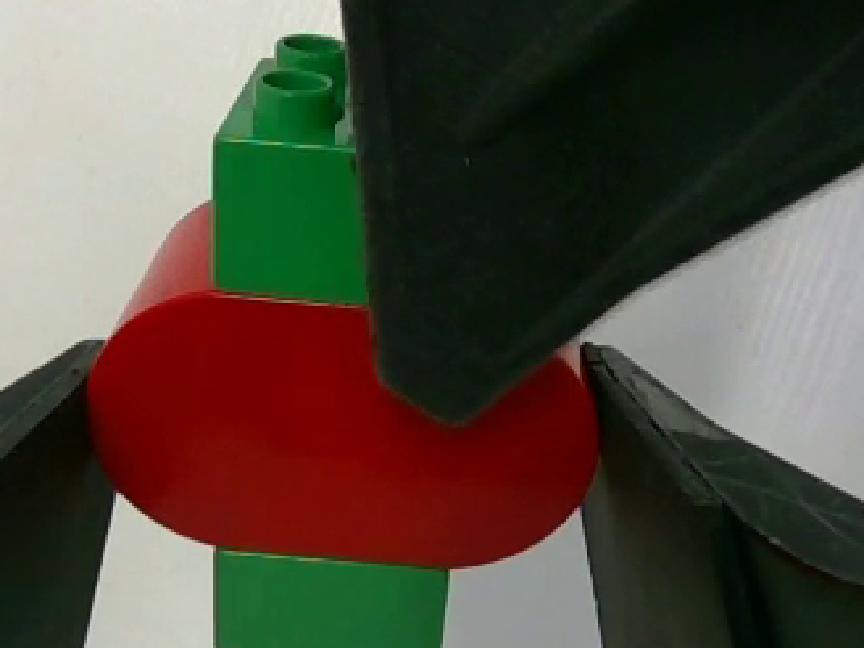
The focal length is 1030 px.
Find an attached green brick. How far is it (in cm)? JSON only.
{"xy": [280, 607], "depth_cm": 13.8}
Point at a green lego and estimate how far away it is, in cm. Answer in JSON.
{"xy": [285, 188], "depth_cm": 11.3}
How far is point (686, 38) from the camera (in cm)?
8.6
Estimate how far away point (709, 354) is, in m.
0.375
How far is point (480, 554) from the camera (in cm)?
13.2
